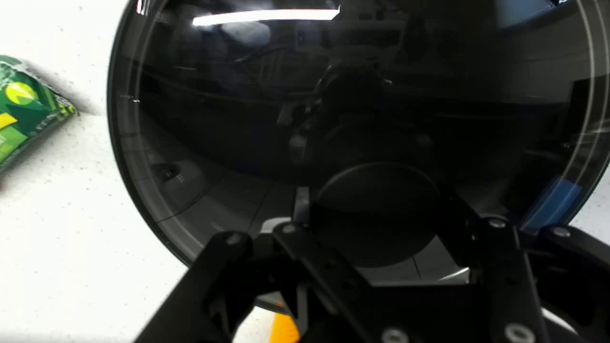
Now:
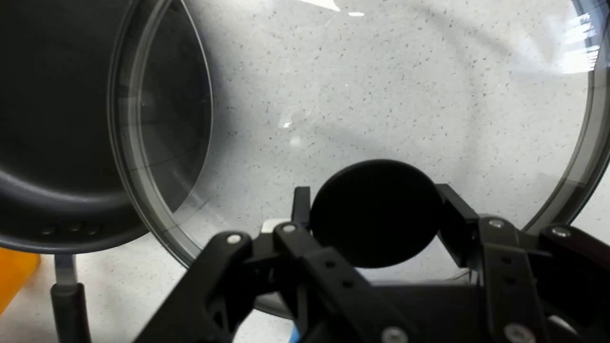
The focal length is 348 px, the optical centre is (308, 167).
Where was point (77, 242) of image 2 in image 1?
hidden
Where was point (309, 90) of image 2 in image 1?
out of view
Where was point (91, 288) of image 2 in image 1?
hidden
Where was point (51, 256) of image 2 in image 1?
hidden
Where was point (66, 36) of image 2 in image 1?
[370, 71]
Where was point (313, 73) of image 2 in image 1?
out of view
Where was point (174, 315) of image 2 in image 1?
on the gripper
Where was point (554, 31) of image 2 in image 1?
out of view
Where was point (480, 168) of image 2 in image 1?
out of view
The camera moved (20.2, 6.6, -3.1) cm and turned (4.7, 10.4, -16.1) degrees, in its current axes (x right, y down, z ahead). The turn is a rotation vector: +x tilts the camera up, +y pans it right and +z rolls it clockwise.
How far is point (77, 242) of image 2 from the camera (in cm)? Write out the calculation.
Match in image 1: hidden, so can't triangulate
Estimated depth ≈ 29.8 cm
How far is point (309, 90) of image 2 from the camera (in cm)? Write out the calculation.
Match in image 1: out of view, so can't triangulate
Estimated depth ≈ 30.1 cm
